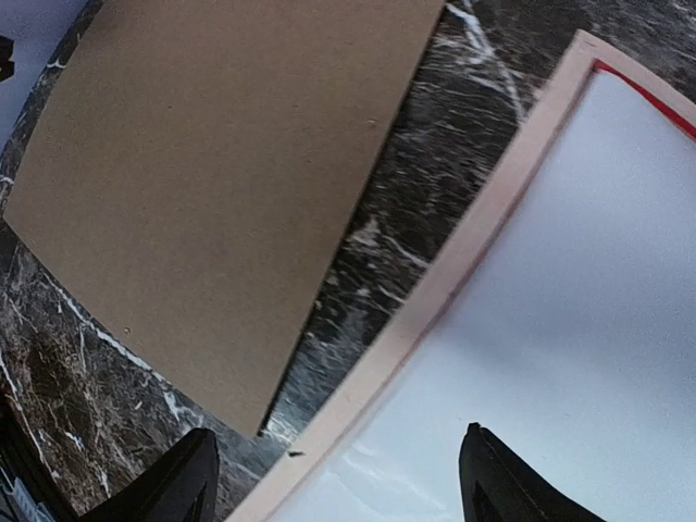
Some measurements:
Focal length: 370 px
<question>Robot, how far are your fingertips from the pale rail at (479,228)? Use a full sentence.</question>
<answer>From the fingertips, the distance to the pale rail at (479,228) comes to 11.5 centimetres.</answer>
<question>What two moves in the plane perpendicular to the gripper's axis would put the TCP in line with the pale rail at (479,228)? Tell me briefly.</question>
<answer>You'd move 6.4 centimetres right and 3.1 centimetres up.</answer>
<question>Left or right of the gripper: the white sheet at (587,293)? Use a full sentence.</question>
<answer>With respect to the fingers, the white sheet at (587,293) is located on the right.</answer>
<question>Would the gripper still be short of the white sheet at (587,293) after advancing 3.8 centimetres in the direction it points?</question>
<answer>yes</answer>
